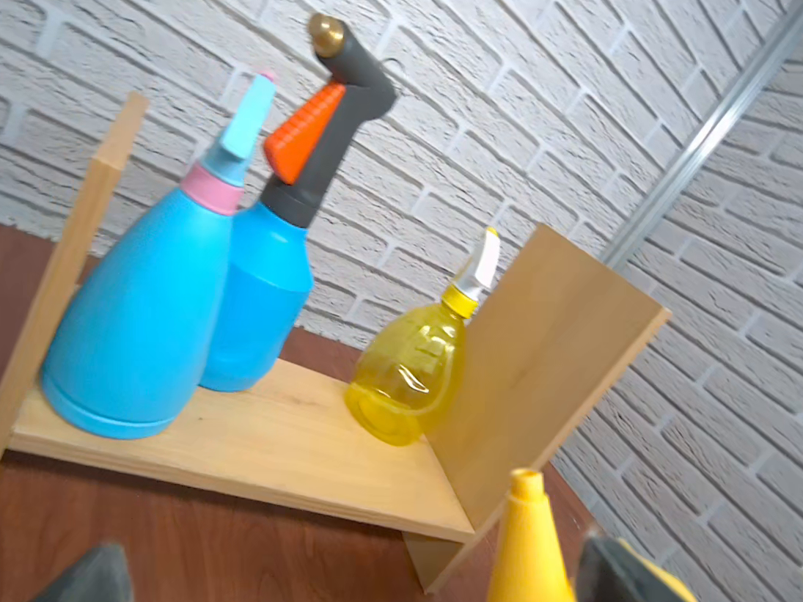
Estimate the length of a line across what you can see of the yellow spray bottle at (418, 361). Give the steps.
True size ~ 18.4 cm
Opposite edges: (369, 430), (499, 252)
Size in pixels = sqrt((499 - 369)**2 + (430 - 252)**2) = 220 px
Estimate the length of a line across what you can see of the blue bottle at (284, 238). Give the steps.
True size ~ 23.7 cm
Opposite edges: (227, 390), (359, 43)
Size in pixels = sqrt((359 - 227)**2 + (390 - 43)**2) = 371 px
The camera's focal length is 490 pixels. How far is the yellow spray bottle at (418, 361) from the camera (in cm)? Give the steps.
Distance from the camera = focal length * true size / size in pixels = 490 * 18.4 / 220 = 41.0 cm
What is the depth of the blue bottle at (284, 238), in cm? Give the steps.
Distance from the camera = focal length * true size / size in pixels = 490 * 23.7 / 371 = 31.3 cm
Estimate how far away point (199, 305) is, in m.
0.272
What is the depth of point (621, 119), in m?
0.784
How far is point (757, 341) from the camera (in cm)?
71.4
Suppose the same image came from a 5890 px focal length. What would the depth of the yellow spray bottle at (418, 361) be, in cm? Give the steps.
Distance from the camera = focal length * true size / size in pixels = 5890 * 18.4 / 220 = 492.6 cm
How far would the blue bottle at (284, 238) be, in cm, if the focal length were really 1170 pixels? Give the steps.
Distance from the camera = focal length * true size / size in pixels = 1170 * 23.7 / 371 = 74.7 cm
